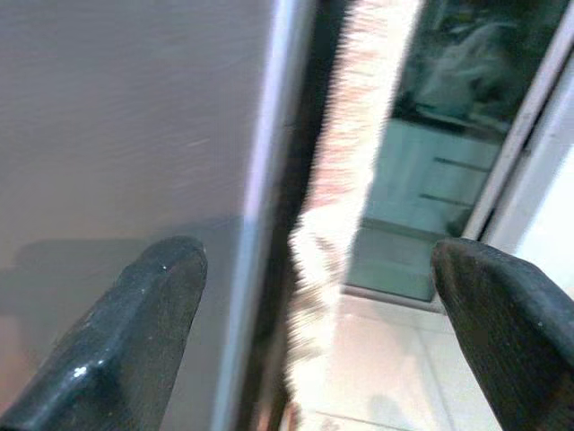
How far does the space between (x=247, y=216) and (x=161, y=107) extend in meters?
0.046

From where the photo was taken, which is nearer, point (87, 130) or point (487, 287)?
point (487, 287)

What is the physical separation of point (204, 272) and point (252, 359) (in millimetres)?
79

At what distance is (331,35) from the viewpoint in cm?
10.6

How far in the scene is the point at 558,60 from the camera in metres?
1.086

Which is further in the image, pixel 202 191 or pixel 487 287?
pixel 202 191

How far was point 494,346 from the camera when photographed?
7.4 centimetres

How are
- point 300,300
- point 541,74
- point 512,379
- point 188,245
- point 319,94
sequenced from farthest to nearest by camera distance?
point 541,74 → point 300,300 → point 319,94 → point 188,245 → point 512,379

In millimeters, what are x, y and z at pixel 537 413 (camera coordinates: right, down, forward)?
(42, 33, 62)

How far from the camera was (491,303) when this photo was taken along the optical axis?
74 mm

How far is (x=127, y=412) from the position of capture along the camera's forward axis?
62 millimetres

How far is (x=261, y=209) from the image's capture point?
0.428 ft

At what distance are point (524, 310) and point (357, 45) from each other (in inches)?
3.27

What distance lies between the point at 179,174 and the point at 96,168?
2.9 cm

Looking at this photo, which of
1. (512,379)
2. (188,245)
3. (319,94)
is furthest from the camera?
(319,94)

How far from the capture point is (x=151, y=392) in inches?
2.74

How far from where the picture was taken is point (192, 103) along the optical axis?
0.378 feet

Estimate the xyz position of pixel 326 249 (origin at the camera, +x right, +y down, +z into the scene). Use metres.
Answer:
(0.013, 0.011, 0.132)

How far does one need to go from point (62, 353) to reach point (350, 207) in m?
0.096

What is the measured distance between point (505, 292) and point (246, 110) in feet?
0.285

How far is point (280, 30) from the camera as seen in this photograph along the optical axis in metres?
0.106

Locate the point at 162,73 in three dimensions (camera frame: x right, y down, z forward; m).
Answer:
(-0.039, -0.045, 0.111)

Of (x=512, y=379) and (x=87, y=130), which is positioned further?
(x=87, y=130)
